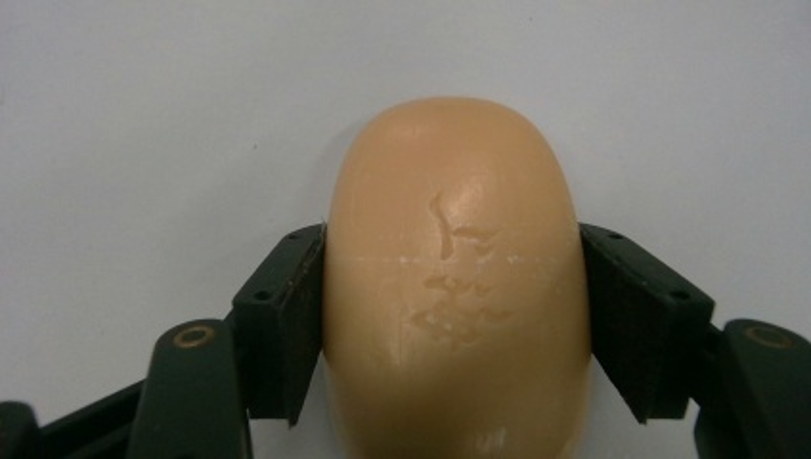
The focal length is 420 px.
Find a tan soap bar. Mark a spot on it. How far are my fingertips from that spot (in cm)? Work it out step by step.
Where the fingertips would meet: at (441, 257), depth ≈ 11.4 cm
Tan soap bar: at (458, 349), depth ≈ 6.9 cm
Forward = object depth - fingertip depth = 6.9 - 11.4 = -4.5 cm
Right of the fingertips ≈ -0.1 cm
Down from the fingertips ≈ 1.2 cm
Distance = √(forward² + right² + down²) = √((-4.5)² + (-0.1)² + 1.2²) = 4.7 cm
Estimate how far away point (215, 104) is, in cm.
12.4
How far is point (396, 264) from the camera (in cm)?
7.3
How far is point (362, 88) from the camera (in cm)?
12.4
